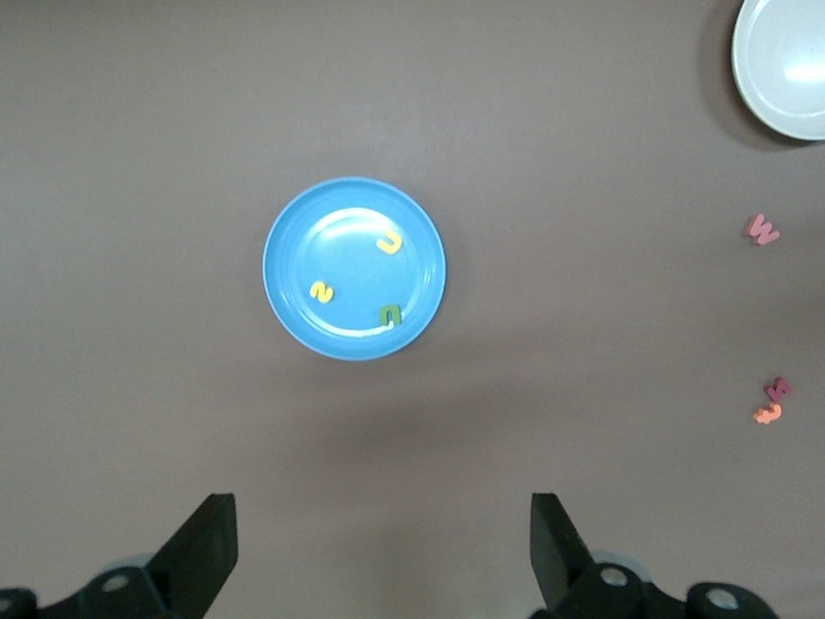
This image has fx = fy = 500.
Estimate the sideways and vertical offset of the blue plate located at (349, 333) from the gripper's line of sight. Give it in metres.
0.065 m to the left; 0.007 m up
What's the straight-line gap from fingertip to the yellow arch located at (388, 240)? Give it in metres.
about 0.414 m
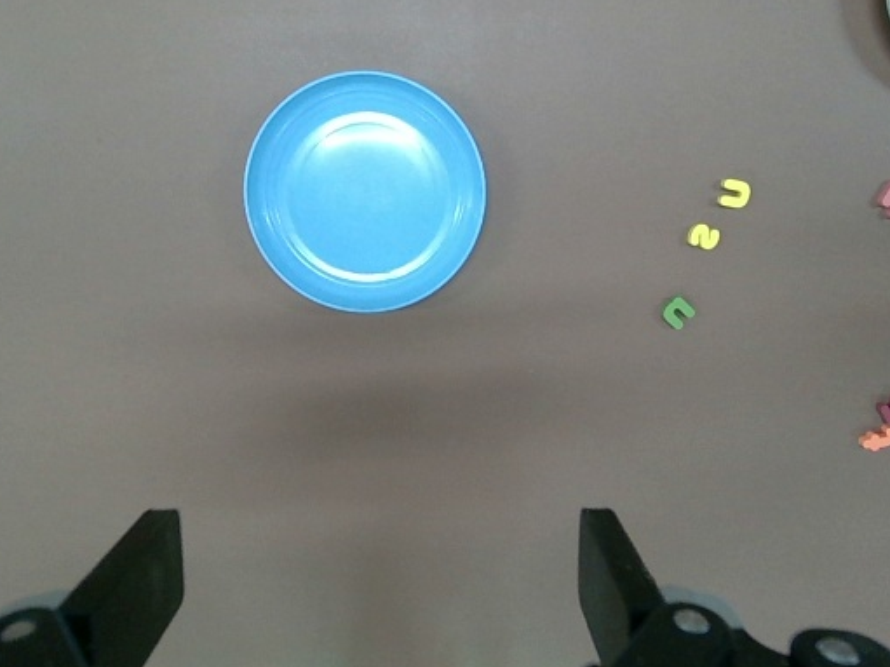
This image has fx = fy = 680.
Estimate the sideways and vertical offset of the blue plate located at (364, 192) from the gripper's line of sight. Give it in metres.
0.041 m to the left; 0.091 m up
